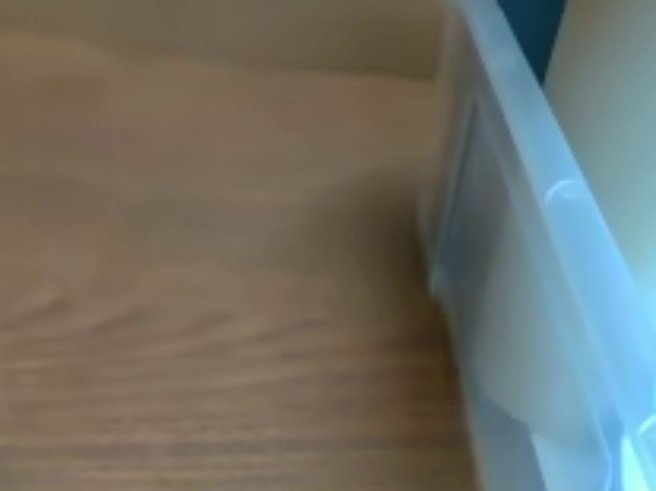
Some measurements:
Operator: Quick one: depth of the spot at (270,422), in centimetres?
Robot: 35.7
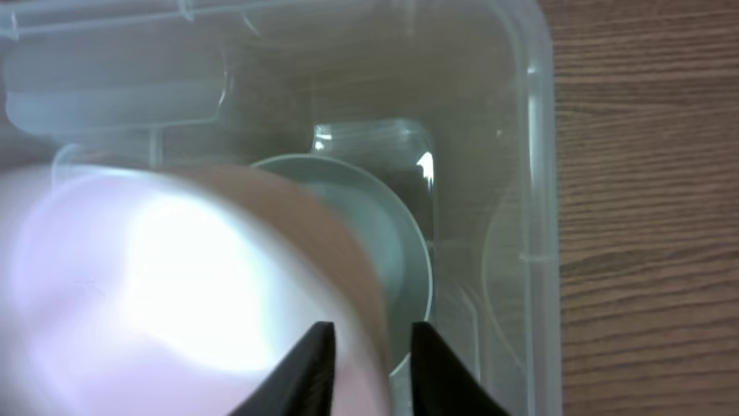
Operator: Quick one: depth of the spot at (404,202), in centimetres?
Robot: 22.3
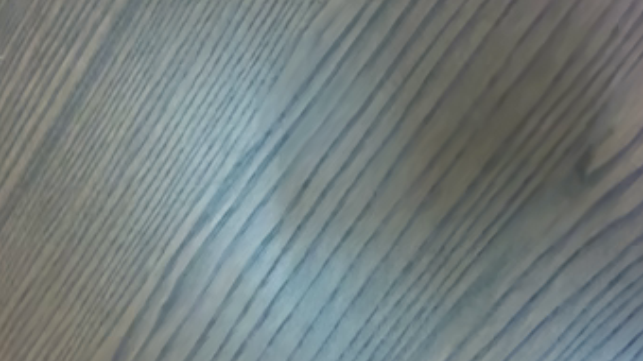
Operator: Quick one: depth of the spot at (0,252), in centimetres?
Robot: 29.2
